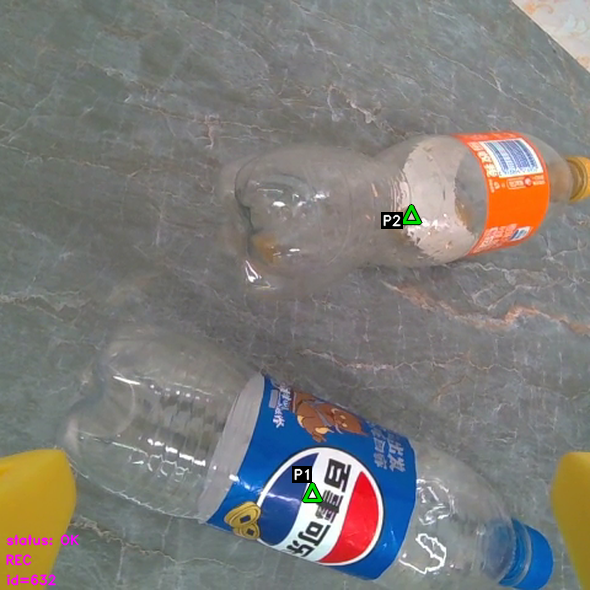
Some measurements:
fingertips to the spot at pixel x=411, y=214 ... 16.4 centimeters
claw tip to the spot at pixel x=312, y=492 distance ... 9.9 centimeters
